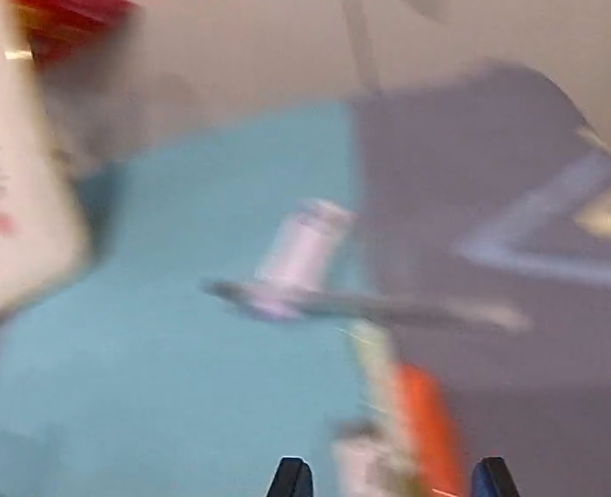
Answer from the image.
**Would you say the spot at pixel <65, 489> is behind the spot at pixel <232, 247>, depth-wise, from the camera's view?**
no

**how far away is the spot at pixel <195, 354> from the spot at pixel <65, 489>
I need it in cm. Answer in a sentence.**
The spot at pixel <65, 489> and the spot at pixel <195, 354> sit about 9.6 centimetres from each other.

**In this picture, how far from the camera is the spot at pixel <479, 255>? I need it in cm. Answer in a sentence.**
The camera is separated from the spot at pixel <479, 255> by 25.6 centimetres.

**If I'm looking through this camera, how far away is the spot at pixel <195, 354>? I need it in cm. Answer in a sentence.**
The depth of the spot at pixel <195, 354> is 26.4 centimetres.

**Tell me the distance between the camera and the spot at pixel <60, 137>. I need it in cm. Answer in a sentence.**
The spot at pixel <60, 137> is at a depth of 66.6 centimetres.

